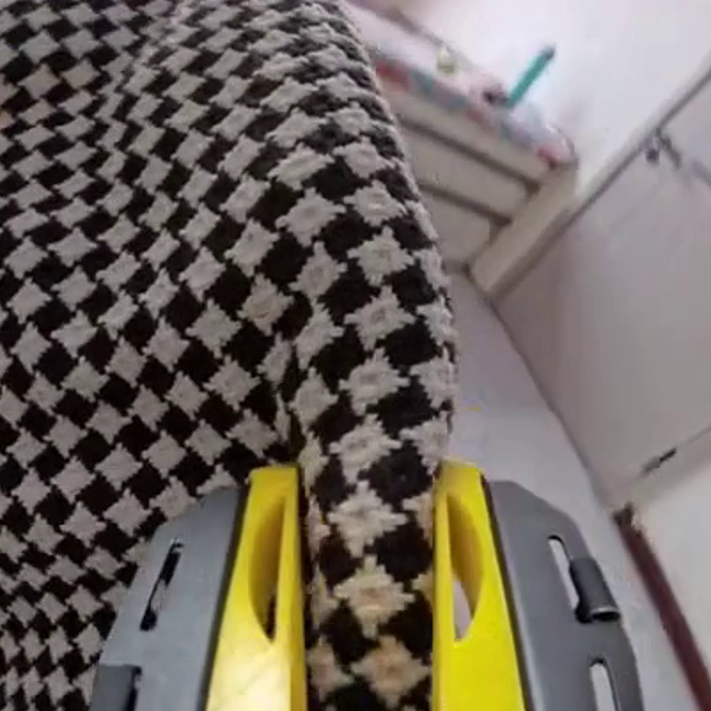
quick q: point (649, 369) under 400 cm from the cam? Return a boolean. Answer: true
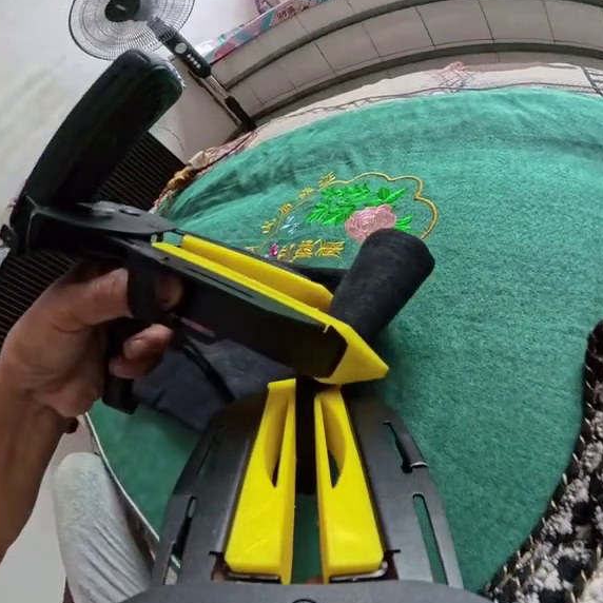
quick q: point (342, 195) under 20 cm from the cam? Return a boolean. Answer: false
